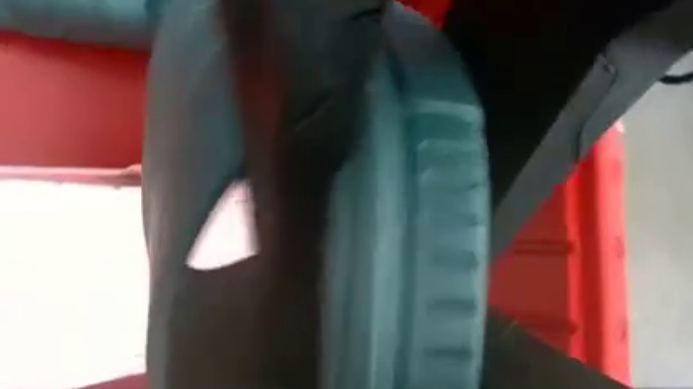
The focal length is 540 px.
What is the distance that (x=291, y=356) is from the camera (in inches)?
2.60

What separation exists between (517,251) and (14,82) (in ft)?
0.91

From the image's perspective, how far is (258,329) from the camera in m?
0.07

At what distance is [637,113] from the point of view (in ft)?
6.21

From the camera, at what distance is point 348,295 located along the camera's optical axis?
67mm

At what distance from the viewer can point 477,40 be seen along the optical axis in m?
0.09

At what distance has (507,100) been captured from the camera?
83 mm

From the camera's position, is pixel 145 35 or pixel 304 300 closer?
pixel 304 300

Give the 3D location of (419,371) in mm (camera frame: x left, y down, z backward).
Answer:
(-9, 21, -65)

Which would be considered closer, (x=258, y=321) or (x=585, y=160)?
(x=258, y=321)

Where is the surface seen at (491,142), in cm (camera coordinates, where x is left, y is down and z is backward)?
(-2.2, -0.8, -8.4)

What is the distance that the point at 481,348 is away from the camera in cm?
6.7

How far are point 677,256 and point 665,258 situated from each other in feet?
0.20

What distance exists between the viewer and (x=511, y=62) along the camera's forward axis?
83mm

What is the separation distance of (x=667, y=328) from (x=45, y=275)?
2.06m

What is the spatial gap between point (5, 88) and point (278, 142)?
0.29 metres

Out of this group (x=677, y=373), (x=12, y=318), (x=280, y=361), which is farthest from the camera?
(x=677, y=373)

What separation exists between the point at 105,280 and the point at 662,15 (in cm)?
22.2

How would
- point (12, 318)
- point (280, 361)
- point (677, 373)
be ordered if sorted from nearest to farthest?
1. point (280, 361)
2. point (12, 318)
3. point (677, 373)

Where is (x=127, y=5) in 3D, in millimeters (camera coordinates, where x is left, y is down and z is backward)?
(112, -97, -265)

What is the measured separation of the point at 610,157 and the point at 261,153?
0.19 metres

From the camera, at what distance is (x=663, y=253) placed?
1878mm

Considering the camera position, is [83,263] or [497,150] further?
[83,263]
